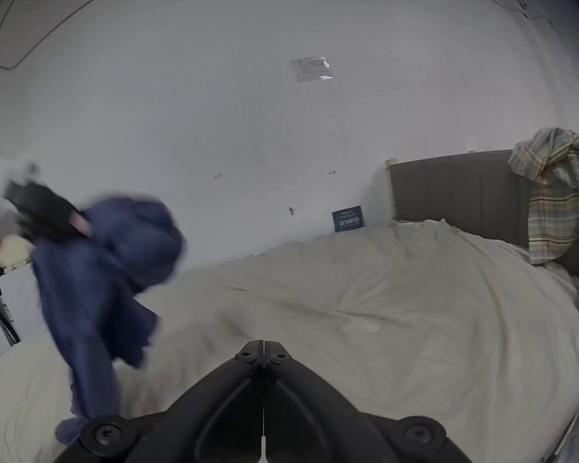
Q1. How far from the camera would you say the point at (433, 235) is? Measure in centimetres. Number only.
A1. 72.5

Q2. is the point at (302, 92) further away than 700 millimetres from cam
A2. yes

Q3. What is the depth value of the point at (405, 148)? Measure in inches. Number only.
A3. 48.2

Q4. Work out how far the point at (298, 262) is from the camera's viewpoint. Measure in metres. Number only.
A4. 0.868

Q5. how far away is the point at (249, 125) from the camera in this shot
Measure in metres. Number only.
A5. 1.119

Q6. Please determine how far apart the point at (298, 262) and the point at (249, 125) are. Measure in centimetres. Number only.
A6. 77.6

